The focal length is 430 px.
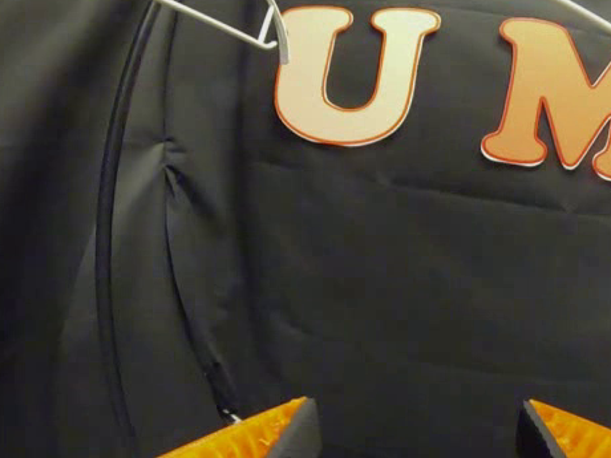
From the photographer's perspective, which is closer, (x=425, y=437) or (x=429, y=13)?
(x=429, y=13)

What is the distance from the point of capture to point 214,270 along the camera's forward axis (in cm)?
91.6

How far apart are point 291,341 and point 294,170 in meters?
0.398

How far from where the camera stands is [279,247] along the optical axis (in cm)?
83.8

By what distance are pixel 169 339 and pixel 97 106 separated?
1.758 ft

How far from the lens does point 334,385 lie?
857 millimetres

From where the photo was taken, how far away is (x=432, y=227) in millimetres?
711

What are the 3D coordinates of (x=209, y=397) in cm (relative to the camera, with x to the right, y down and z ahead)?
(-25.5, 45.1, 93.7)

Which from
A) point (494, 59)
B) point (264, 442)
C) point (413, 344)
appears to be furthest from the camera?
point (413, 344)

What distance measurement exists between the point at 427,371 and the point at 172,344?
535 mm

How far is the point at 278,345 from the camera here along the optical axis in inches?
34.91

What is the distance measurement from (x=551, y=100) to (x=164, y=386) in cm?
98.6

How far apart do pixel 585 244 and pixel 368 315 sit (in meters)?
0.428

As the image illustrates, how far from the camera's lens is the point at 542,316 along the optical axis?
667 mm

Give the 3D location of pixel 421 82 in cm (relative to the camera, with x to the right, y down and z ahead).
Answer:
(19.1, -28.8, 67.4)

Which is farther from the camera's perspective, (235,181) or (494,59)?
(235,181)

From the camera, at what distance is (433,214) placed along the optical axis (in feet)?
2.317

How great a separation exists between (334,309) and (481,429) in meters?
0.435

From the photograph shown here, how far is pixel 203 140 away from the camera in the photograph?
33.88 inches

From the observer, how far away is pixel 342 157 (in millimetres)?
756

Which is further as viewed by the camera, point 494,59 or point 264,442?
point 494,59

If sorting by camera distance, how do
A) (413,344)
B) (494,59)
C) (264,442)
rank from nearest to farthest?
(264,442)
(494,59)
(413,344)

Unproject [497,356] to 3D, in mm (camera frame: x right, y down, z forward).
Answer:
(348, 284, 713)
